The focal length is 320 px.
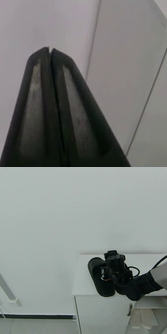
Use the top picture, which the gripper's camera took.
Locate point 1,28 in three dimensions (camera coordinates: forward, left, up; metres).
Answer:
(0.592, 0.161, 0.106)

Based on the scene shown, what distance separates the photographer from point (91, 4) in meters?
0.599

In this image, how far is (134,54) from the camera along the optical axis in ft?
1.440

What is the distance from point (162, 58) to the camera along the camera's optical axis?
368mm

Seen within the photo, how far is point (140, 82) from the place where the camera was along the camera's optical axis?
42.5 centimetres

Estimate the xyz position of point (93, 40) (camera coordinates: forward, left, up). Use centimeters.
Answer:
(65.2, -1.6, 8.8)

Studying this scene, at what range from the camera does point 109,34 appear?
54.3 cm

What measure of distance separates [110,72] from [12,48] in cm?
21.0

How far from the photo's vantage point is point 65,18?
607mm

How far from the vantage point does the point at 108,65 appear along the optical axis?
21.85 inches

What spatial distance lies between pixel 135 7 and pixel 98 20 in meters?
0.184

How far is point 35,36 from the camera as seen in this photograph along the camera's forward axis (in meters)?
0.620

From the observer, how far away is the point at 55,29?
620mm

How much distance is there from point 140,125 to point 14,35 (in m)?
0.308

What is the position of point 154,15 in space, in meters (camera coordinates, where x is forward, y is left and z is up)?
(0.369, -0.077, 0.077)
